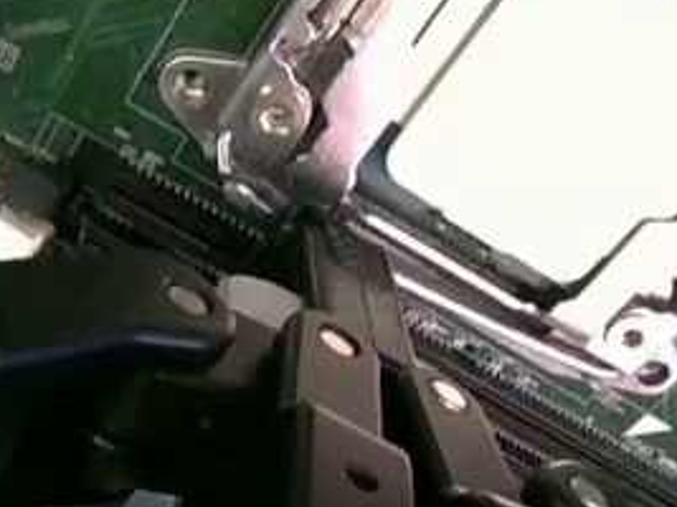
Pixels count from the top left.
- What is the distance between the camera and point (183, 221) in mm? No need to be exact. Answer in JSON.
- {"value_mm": 161}
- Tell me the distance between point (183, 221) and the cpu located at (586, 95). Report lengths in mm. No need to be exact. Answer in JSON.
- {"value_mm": 64}
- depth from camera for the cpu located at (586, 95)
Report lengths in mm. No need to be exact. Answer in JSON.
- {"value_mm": 147}
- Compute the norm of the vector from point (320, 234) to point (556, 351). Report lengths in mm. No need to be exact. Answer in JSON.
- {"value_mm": 50}
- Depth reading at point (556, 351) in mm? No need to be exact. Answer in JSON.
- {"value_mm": 174}
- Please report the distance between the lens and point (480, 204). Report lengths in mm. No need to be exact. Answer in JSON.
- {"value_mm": 155}
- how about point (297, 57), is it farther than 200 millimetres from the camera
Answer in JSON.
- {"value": false}
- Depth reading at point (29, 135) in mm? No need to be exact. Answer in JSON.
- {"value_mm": 155}
